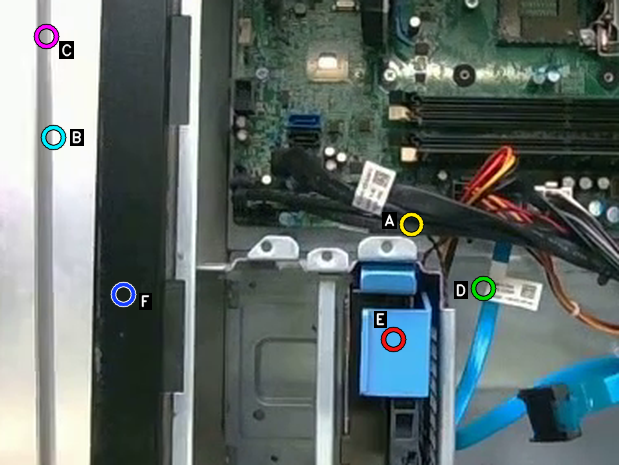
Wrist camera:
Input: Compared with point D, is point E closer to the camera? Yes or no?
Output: yes
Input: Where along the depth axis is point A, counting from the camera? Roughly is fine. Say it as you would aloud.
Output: two hundred sixty-seven millimetres
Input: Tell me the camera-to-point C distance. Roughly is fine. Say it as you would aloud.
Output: three hundred seventy-two millimetres
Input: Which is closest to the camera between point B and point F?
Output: point F
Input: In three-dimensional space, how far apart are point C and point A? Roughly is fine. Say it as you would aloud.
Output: two hundred thirty-eight millimetres
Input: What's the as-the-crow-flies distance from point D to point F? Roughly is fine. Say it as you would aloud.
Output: two hundred seventeen millimetres
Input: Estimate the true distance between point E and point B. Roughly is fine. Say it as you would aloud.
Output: two hundred fifty-six millimetres
